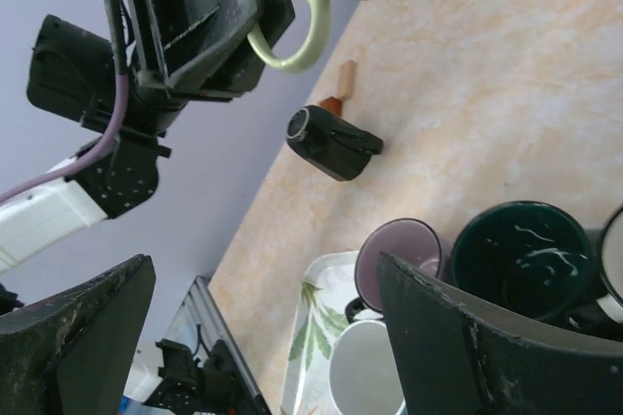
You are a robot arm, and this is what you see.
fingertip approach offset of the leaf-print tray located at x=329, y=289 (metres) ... 0.165
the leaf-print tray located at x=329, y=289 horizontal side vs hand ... right
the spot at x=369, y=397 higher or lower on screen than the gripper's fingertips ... lower
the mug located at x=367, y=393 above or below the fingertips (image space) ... below
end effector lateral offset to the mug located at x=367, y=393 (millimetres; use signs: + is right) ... 81
